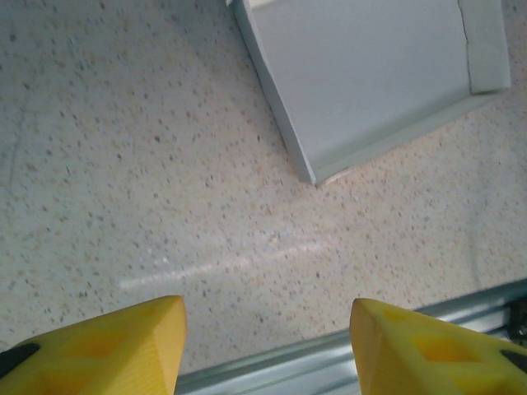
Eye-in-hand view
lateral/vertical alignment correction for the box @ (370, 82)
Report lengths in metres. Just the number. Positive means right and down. (0.084, -0.037)
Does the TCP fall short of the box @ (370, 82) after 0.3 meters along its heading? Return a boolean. False
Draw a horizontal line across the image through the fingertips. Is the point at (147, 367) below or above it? Below
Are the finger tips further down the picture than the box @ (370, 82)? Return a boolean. True
